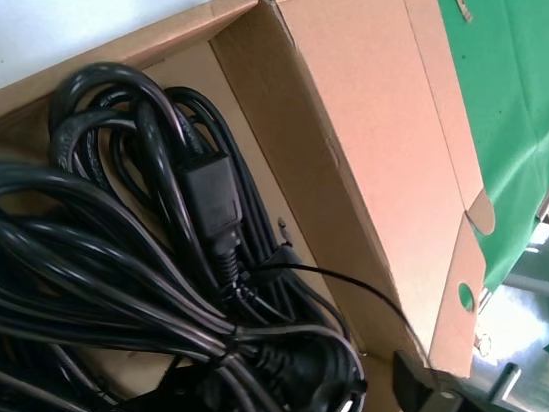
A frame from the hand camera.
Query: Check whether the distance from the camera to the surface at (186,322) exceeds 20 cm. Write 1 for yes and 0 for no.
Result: 0
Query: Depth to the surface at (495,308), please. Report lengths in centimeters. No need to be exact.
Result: 210 cm
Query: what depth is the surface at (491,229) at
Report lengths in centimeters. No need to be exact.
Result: 40 cm
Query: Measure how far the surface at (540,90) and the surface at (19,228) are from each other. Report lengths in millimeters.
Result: 541 mm
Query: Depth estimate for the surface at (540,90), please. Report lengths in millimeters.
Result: 454 mm
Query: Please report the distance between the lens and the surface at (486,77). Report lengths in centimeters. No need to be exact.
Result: 38 cm
